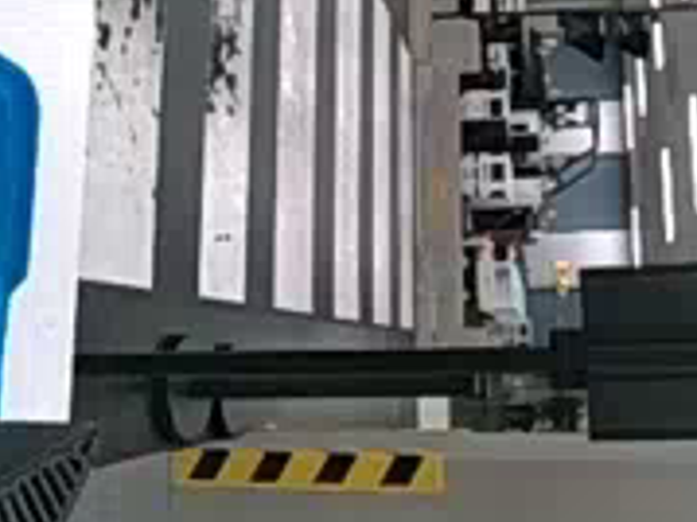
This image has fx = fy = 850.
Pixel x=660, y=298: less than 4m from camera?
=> yes
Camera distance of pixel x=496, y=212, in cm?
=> about 786.8cm
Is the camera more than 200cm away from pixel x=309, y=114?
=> yes
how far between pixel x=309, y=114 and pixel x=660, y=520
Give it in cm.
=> about 247.4cm
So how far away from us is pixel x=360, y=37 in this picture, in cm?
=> about 506.9cm
